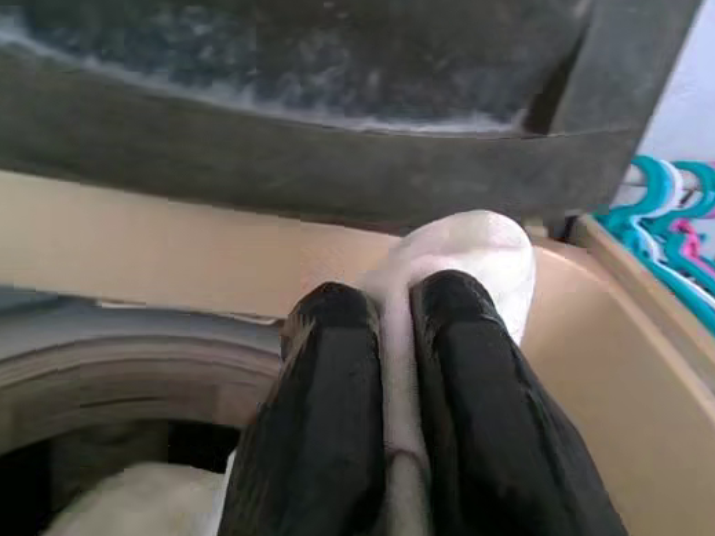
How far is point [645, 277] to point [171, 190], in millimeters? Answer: Approximately 281 millimeters
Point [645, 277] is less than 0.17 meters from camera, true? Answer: Nope
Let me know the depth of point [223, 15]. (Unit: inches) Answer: Approximately 9.6 inches
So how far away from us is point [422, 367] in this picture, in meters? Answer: Approximately 0.074 meters
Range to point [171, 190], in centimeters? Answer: Approximately 26.9 centimeters
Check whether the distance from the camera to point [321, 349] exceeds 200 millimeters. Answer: Nope
